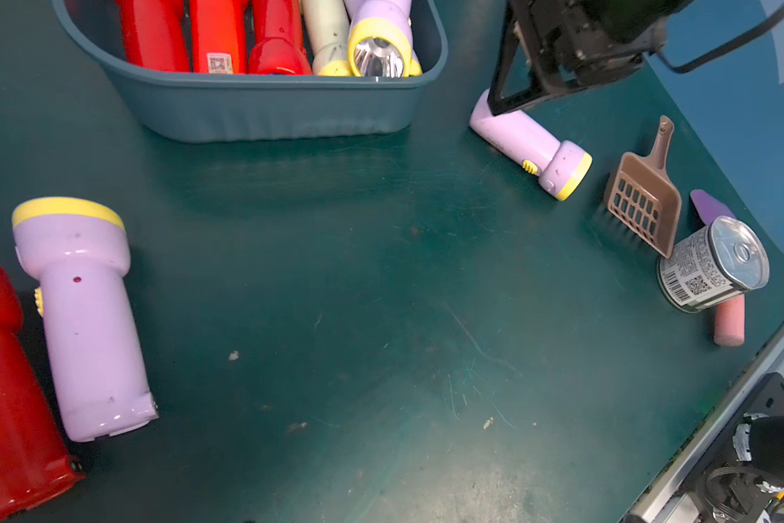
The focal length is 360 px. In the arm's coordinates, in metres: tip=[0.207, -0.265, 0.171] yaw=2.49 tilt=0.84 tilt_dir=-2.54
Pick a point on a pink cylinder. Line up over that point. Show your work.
Pink cylinder: pixel (729, 322)
Spot straight below the gripper: (360, 465)
Offset right in the picture ≈ 0.365 m
Offset up in the picture ≈ 0.122 m
Picture right, in the arm's axes = (cos(yaw), sin(yaw)) = (cos(2.49), sin(2.49)) = (-0.795, 0.606)
Picture up, in the arm's axes = (-sin(yaw), cos(yaw)) = (-0.606, -0.795)
Move = offset right × picture right + offset up × picture up = 0.365 × (-0.795, 0.606) + 0.122 × (-0.606, -0.795) = (-0.364, 0.124) m
Goal = tip + move = (0.207, -0.265) + (-0.364, 0.124) = (-0.157, -0.141) m
Distance to move = √((-0.364)² + 0.124²) = 0.385 m
Lined up already (within 0.02 m)? 0.385 ≥ 0.02, so no
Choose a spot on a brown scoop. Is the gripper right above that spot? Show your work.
Brown scoop: pixel (644, 205)
Spot straight below the gripper: (360, 465)
Offset right in the picture ≈ 0.286 m
Offset up in the picture ≈ 0.241 m
Picture right, in the arm's axes = (cos(yaw), sin(yaw)) = (cos(2.49), sin(2.49)) = (-0.795, 0.606)
Picture up, in the arm's axes = (-sin(yaw), cos(yaw)) = (-0.606, -0.795)
Move = offset right × picture right + offset up × picture up = 0.286 × (-0.795, 0.606) + 0.241 × (-0.606, -0.795) = (-0.373, -0.018) m
Goal = tip + move = (0.207, -0.265) + (-0.373, -0.018) = (-0.166, -0.283) m
Distance to move = √((-0.373)² + (-0.018)²) = 0.373 m
Lined up (within 0.02 m)? 0.373 ≥ 0.02, so no
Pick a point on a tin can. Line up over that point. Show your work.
Tin can: pixel (716, 265)
Spot straight below the gripper: (360, 465)
Offset right in the picture ≈ 0.301 m
Offset up in the picture ≈ 0.156 m
Picture right, in the arm's axes = (cos(yaw), sin(yaw)) = (cos(2.49), sin(2.49)) = (-0.795, 0.606)
Picture up, in the arm's axes = (-sin(yaw), cos(yaw)) = (-0.606, -0.795)
Move = offset right × picture right + offset up × picture up = 0.301 × (-0.795, 0.606) + 0.156 × (-0.606, -0.795) = (-0.334, 0.058) m
Goal = tip + move = (0.207, -0.265) + (-0.334, 0.058) = (-0.127, -0.207) m
Distance to move = √((-0.334)² + 0.058²) = 0.339 m
Lined up already (within 0.02 m)? 0.339 ≥ 0.02, so no
